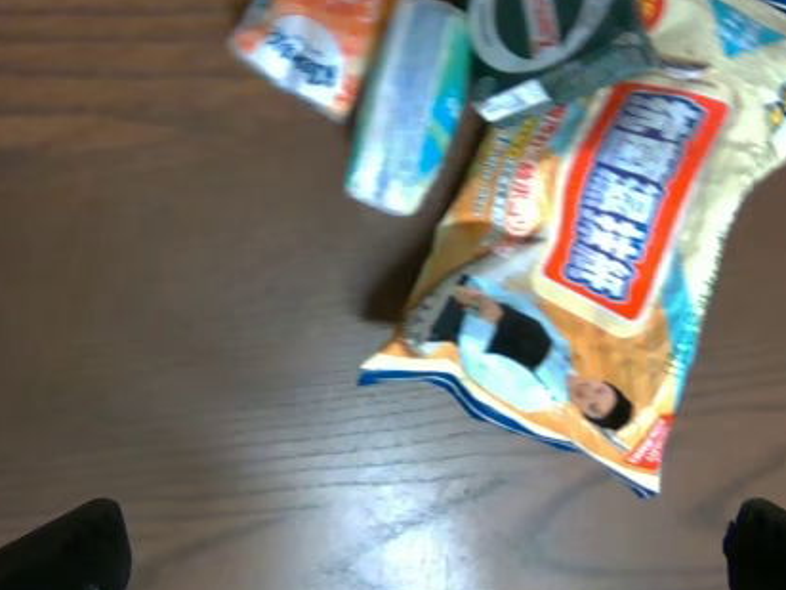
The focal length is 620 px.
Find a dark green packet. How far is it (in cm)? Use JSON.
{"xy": [556, 21], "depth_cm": 21.5}
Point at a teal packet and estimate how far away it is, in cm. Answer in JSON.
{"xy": [411, 113], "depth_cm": 21.6}
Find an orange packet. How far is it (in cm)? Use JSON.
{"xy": [310, 27], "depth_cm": 22.5}
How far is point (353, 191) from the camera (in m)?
0.228
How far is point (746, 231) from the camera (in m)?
0.291
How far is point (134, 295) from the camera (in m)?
0.272
